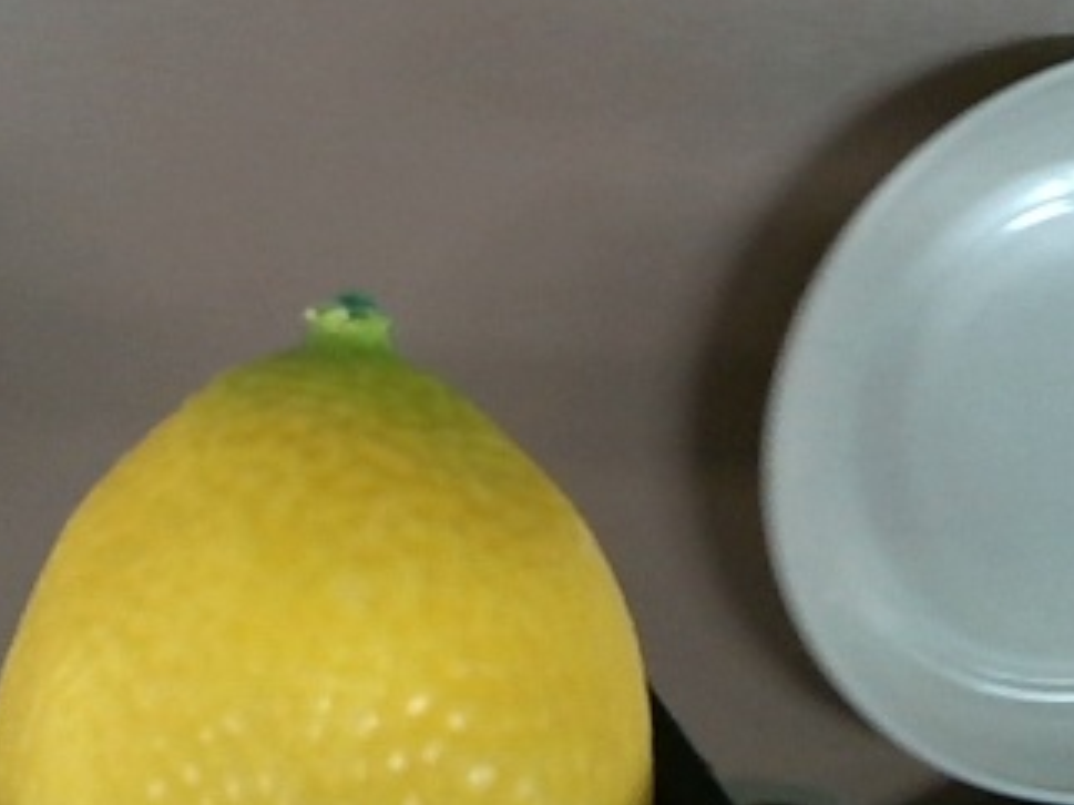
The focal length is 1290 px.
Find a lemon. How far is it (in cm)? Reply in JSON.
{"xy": [314, 766], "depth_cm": 9.5}
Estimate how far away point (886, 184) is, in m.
0.296
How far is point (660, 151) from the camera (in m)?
0.317
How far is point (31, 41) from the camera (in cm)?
30.2
